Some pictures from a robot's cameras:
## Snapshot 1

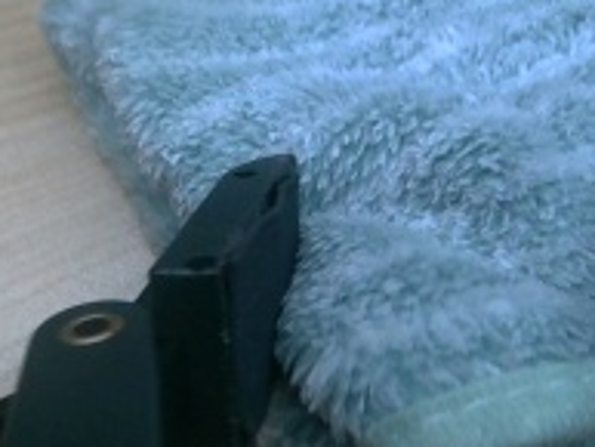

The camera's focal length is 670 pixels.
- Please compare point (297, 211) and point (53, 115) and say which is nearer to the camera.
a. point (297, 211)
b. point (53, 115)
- a
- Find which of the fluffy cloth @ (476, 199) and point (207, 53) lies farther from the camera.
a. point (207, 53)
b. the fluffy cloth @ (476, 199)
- a
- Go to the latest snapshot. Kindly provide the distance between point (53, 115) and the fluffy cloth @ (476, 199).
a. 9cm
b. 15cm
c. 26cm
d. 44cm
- a
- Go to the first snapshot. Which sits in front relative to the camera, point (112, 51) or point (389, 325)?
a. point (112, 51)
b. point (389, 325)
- b
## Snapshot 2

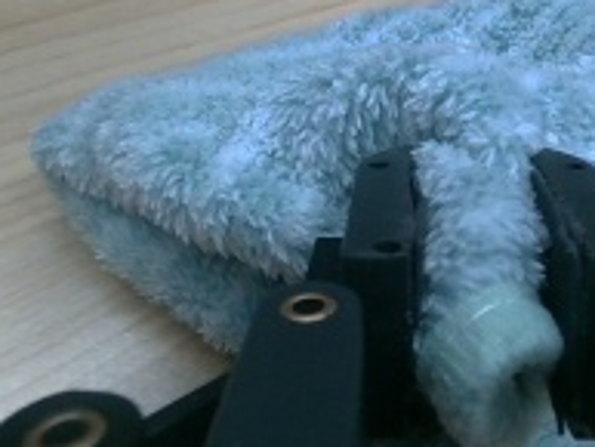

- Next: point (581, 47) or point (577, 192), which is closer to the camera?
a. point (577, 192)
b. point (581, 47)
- a
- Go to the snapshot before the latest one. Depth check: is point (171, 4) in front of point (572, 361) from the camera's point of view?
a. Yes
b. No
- b
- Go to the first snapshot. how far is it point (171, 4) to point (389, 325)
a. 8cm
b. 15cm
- a
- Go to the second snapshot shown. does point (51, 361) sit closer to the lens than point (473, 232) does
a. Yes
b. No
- b
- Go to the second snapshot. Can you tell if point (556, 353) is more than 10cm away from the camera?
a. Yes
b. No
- b
